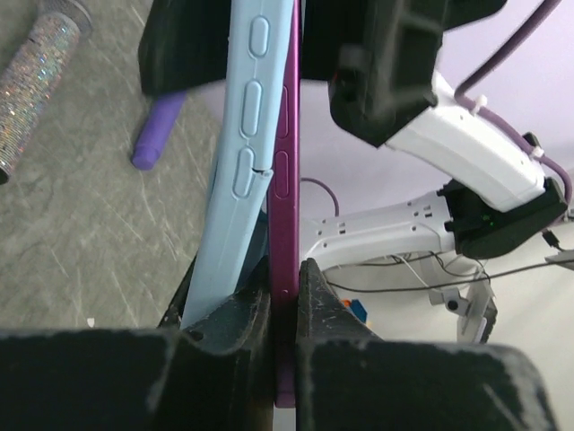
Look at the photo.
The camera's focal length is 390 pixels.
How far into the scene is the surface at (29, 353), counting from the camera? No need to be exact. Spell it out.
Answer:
Three centimetres.
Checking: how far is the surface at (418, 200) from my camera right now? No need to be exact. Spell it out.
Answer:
Forty-six centimetres.
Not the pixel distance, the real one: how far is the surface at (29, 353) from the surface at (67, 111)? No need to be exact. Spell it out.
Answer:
Forty-six centimetres.
